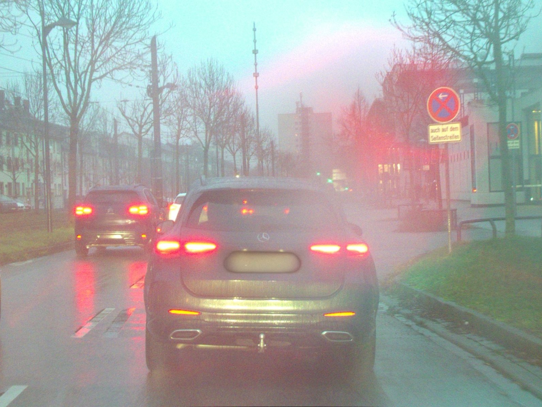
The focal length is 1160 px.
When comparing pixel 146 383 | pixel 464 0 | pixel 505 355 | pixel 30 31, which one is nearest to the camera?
pixel 146 383

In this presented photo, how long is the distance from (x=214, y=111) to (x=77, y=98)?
29.0 meters

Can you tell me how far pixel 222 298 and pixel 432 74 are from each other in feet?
39.2

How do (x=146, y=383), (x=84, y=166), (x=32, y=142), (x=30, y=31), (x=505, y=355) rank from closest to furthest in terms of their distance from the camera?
(x=146, y=383), (x=505, y=355), (x=30, y=31), (x=84, y=166), (x=32, y=142)

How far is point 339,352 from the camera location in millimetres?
8350

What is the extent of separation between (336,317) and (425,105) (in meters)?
11.6

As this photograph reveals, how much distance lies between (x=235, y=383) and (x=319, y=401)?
0.62 m

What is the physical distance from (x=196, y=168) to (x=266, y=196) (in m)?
0.63

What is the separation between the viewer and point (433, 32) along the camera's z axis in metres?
19.3

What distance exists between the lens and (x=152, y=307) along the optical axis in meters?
8.34

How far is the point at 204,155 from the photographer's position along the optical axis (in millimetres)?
8407

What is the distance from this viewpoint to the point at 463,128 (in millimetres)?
19399

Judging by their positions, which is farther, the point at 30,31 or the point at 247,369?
the point at 30,31

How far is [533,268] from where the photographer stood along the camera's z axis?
52.9 feet

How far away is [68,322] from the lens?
8.24 m

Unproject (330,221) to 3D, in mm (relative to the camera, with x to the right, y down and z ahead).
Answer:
(429, 127, 8410)

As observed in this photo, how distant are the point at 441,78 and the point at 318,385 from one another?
39.0 feet

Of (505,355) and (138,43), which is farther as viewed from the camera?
(138,43)

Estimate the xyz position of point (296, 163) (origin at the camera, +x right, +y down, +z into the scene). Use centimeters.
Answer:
(19, -29, 841)

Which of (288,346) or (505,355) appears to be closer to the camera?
(288,346)

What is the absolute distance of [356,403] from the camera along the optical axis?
27.0 feet

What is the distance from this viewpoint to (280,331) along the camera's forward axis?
328 inches

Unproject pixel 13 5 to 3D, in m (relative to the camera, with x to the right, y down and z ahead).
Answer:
(-5.16, -3.93, 23.24)
